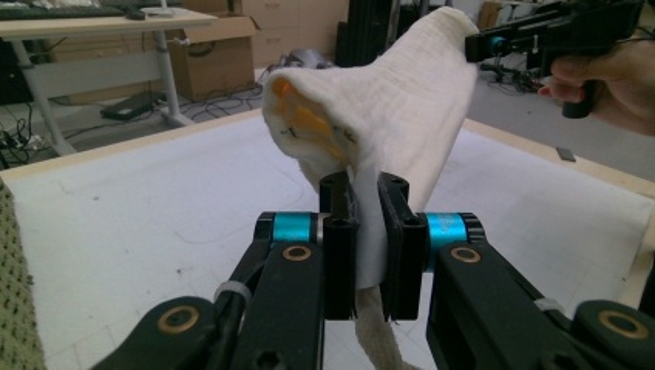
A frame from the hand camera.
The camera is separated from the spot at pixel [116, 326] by 0.24 meters.
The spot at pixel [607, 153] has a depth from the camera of 2.08 meters.
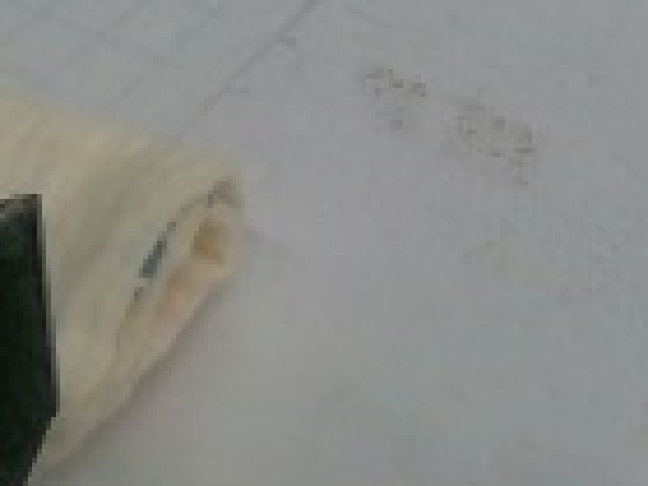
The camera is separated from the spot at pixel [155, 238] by 0.17 meters.
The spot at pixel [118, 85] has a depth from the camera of 0.25 meters.
